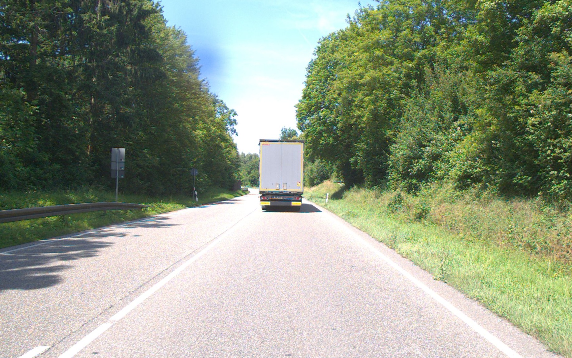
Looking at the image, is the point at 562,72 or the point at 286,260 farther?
the point at 562,72

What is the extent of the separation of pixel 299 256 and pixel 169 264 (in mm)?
2843

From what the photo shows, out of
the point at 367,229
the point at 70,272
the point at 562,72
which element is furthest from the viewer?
the point at 367,229

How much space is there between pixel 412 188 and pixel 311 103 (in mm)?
28129

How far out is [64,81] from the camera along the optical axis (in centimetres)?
2945

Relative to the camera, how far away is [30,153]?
87.5 feet

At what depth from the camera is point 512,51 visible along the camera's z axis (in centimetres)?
1728

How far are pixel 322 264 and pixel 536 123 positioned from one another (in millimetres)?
7633

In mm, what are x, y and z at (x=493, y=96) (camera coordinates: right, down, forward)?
(6540, -2486, 16998)

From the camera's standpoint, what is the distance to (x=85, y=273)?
368 inches

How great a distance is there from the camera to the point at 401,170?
107 feet

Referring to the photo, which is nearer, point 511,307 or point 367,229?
point 511,307

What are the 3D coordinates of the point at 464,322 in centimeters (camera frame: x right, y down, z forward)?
(209, 160, 630)

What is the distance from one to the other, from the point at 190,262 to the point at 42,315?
14.7 feet

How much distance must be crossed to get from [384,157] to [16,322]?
110 feet

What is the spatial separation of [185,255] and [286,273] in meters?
3.40

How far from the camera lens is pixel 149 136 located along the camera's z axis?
131 ft

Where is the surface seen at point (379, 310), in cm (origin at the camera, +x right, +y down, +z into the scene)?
(119, 159, 687)

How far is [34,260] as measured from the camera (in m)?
11.0

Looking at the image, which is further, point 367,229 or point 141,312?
point 367,229

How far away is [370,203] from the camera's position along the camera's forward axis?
37.3 m

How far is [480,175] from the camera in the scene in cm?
2125

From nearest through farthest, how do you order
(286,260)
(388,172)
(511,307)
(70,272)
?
(511,307) → (70,272) → (286,260) → (388,172)
